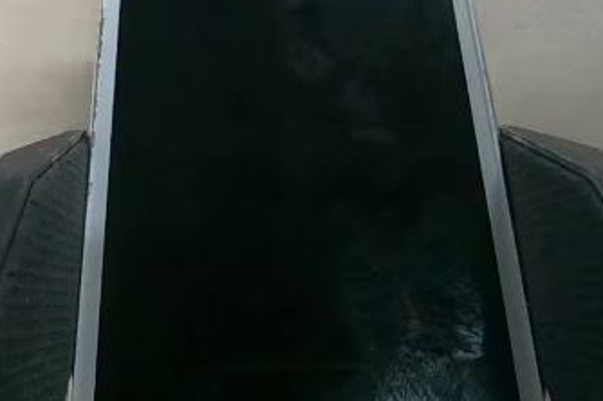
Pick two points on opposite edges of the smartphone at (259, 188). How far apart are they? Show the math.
True size ~ 5.5 cm
Edges: (89, 188), (506, 188)
Apparent size = 506 - 89 = 417 px
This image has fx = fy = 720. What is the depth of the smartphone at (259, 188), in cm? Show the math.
Distance from the camera = focal length * true size / apparent size = 720 * 5.5 / 417 = 9.5 cm
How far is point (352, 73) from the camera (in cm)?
10.3
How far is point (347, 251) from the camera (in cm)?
9.0
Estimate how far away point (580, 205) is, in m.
0.075
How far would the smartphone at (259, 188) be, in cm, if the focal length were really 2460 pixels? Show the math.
Distance from the camera = focal length * true size / apparent size = 2460 * 5.5 / 417 = 32.4 cm
